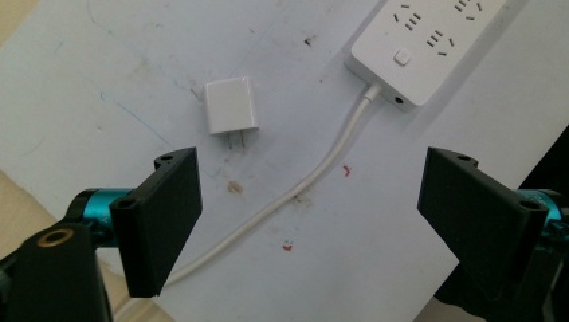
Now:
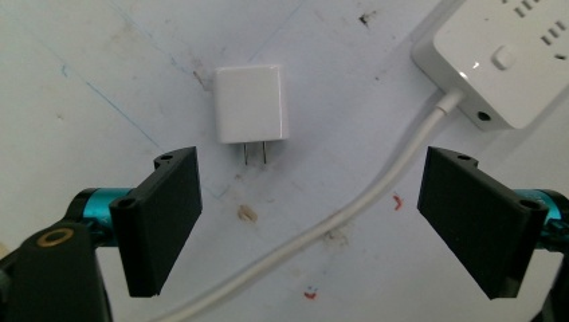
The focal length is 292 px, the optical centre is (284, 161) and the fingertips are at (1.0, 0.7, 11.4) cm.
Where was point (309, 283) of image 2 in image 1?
[285, 238]
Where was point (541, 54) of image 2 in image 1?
[428, 53]
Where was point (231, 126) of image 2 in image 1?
[217, 123]
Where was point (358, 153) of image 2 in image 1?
[313, 136]
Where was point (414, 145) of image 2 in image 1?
[350, 126]
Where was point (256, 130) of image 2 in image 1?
[234, 123]
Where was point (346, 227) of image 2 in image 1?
[310, 192]
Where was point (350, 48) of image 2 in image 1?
[300, 62]
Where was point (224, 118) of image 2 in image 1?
[212, 118]
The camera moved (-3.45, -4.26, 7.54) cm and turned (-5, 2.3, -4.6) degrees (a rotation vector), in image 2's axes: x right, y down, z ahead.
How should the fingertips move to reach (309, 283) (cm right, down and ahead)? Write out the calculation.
Match in image 1: (285, 238)
Lens distortion: small
With the camera's turn undone = (285, 238) rotated by (5, -2.3, 4.6) degrees = (268, 211)
Disparity in y = 211 - 283 = -72 px
Pixels from centre = 211 - 161 = 50 px
Depth = (focal length · move down - pixels from centre · move ahead) / disparity = (292 · (-4.26) - 50 · 7.54) / (-72) = (-1243.92 - 377) / (-72) = -1620.92 / (-72) = 22.5 cm
Right of the camera = (x - centre x) · depth / focal length = (309 - 284) · 22.5 / 292 = 1.9 cm
Down from the camera = (y - centre y) · depth / focal length = (283 - 161) · 22.5 / 292 = 9.4 cm
From the fingertips = (right, down, depth) - fingertips = (1.9, 9.4, 22.5) - (1.0, 0.7, 11.4) = (0.9, 8.7, 11.1) cm
Would closing now pinch that exact spot? no
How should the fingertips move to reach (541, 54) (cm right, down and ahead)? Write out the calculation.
Match in image 1: (428, 53)
Lens distortion: small
With the camera's turn undone = (428, 53) rotated by (5, -2.3, 4.6) degrees = (428, 37)
Disparity in x = 428 - 541 = -113 px
Pixels from centre = 428 - 284 = 144 px
Depth = (focal length · move right - pixels from centre · move ahead) / disparity = (292 · (-3.45) - 144 · 7.54) / (-113) = (-1007.4 - 1085.76) / (-113) = -2093.16 / (-113) = 18.5 cm
Right of the camera ≈ 16.4 cm
Down from the camera ≈ -6.9 cm
From the fingertips = (right, down, depth) - fingertips = (16.4, -6.9, 18.5) - (1.0, 0.7, 11.4) = (15.4, -7.6, 7.1) cm
Would closing now pinch that exact spot? no
